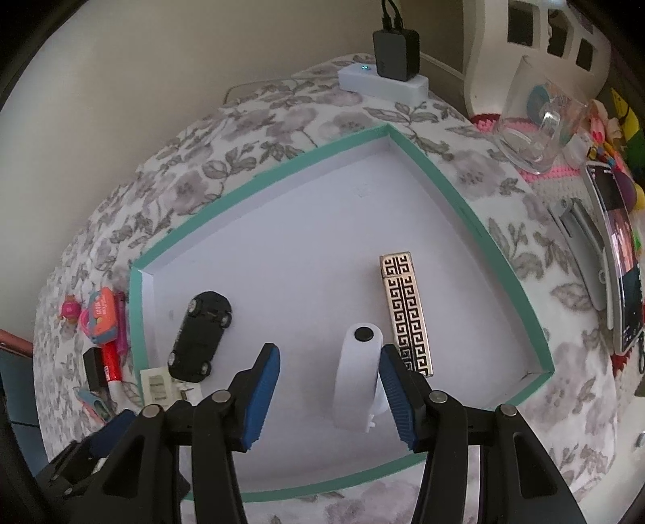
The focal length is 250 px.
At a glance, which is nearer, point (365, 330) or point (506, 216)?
point (365, 330)

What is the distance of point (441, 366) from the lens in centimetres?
14.2

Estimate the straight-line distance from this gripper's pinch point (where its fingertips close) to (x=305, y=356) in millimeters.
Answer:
40

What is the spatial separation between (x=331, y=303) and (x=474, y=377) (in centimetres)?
11.2

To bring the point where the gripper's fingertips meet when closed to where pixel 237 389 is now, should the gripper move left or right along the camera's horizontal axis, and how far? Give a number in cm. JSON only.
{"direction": "left", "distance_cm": 3.4}

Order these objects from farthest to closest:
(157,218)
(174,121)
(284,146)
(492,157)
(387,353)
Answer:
(174,121), (157,218), (284,146), (492,157), (387,353)

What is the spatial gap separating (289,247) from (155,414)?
0.156 m

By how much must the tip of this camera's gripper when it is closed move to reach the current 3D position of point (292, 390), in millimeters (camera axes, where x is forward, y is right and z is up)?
(29, -25, -37)

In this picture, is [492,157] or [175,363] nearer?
[175,363]

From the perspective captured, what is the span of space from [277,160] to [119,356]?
11.67 inches

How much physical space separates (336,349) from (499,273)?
4.81 inches

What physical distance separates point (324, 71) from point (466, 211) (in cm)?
35.5

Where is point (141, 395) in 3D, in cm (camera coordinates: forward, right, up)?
(15.5, -16.2, -9.7)

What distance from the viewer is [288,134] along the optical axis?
0.250 meters

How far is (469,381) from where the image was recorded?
13.4cm

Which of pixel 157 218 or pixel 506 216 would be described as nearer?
pixel 506 216

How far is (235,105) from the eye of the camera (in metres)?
0.319

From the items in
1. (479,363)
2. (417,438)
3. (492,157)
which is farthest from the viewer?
(492,157)

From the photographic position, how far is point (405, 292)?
0.146m

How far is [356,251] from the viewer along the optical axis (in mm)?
181

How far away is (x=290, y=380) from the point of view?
0.528ft

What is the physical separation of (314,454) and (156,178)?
0.423m

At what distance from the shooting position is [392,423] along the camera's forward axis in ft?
0.449

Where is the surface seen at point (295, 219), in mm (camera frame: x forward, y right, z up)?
(202, -27, 55)

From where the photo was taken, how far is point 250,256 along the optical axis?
0.659 ft

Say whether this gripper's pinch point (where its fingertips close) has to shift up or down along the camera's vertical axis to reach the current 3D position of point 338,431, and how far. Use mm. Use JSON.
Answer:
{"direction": "down", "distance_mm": 60}

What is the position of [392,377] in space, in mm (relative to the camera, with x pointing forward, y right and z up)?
(95, 27, -38)
